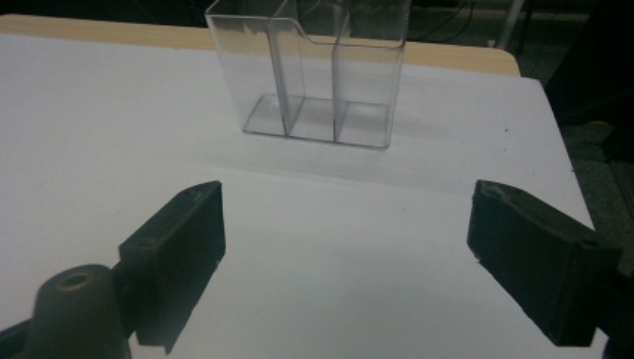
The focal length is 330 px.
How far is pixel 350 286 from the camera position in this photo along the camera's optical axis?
0.19 m

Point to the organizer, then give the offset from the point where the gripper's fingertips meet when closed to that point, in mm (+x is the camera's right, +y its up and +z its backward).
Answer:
(317, 74), offset (-8, 77, -107)

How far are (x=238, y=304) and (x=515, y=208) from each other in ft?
0.51

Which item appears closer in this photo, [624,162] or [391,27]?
[391,27]

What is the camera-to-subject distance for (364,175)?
0.801 feet

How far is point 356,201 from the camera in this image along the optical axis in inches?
9.04

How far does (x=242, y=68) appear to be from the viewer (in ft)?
0.76

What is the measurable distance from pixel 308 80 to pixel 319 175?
70 mm

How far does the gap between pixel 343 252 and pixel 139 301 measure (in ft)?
0.49

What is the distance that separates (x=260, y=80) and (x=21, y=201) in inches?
8.11

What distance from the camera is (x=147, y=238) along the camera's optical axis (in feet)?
0.22

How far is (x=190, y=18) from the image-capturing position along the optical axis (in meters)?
1.51

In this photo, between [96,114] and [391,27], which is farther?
[96,114]

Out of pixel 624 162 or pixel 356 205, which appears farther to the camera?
pixel 624 162

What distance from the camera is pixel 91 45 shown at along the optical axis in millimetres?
416

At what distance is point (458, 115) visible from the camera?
11.10 inches

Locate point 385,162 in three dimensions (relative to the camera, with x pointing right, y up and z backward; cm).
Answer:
(5.3, 1.3, -25.2)

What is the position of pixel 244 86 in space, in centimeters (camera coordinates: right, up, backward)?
(-5.4, 7.0, -24.4)
